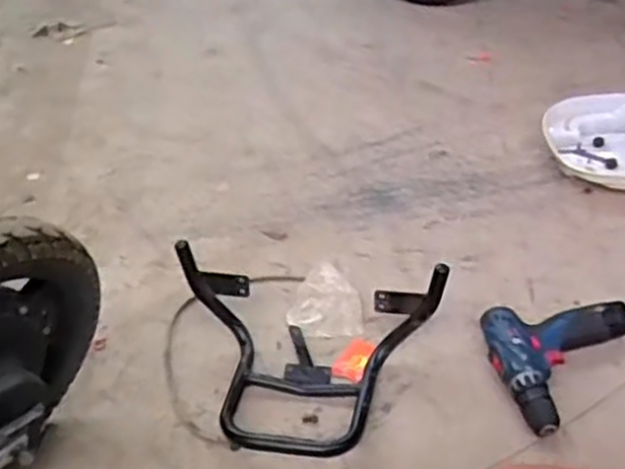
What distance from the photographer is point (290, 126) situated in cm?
146.7

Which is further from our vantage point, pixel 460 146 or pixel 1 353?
pixel 460 146

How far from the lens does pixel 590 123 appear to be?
1.401 meters

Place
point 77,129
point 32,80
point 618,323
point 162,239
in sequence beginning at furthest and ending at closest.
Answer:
point 32,80 → point 77,129 → point 162,239 → point 618,323

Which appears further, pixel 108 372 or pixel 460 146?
pixel 460 146

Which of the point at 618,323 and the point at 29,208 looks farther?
the point at 29,208

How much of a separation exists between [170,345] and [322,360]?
0.203 metres

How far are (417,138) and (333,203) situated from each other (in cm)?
24.8

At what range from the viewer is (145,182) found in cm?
134.6

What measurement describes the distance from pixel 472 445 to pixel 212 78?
3.407ft

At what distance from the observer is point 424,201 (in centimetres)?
127.6

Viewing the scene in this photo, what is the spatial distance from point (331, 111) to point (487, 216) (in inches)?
16.52

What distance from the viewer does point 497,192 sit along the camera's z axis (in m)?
1.278

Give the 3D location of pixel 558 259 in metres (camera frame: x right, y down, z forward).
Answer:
(0.366, 0.037, 1.140)

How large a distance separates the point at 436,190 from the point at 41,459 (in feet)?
2.440

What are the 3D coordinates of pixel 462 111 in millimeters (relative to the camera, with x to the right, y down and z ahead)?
(294, -240, 1518)

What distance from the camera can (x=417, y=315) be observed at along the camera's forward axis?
0.940 meters

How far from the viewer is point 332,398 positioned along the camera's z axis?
943mm

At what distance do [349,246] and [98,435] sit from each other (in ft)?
1.550

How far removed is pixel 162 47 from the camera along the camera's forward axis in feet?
5.862

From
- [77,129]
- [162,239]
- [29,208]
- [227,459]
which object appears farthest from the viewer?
[77,129]

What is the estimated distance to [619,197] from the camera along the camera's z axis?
1.239 m

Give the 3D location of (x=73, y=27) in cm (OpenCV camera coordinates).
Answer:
(-57.4, -49.7, 188.1)
